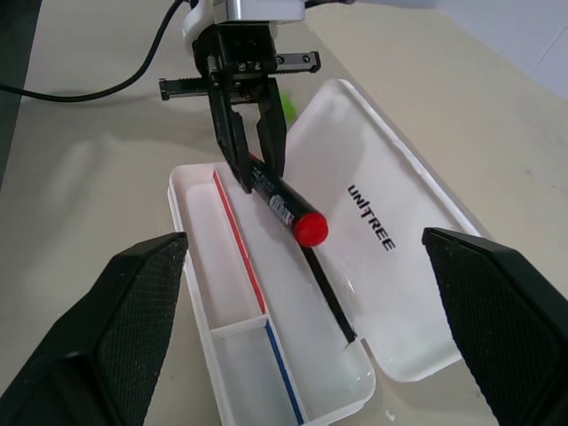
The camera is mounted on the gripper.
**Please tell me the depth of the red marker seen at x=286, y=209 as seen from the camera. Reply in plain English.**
The camera is separated from the red marker seen at x=286, y=209 by 8.6 inches.

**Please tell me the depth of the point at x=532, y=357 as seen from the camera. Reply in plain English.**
The camera is separated from the point at x=532, y=357 by 2.4 inches.

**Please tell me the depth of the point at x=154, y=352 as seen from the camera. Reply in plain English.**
The camera is separated from the point at x=154, y=352 by 3.1 inches.

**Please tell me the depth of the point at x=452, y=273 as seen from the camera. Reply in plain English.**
The camera is separated from the point at x=452, y=273 by 3.4 inches.

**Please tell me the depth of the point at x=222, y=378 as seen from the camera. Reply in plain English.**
The camera is separated from the point at x=222, y=378 by 7.8 inches.

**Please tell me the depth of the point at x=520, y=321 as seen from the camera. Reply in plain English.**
The camera is separated from the point at x=520, y=321 by 2.5 inches.

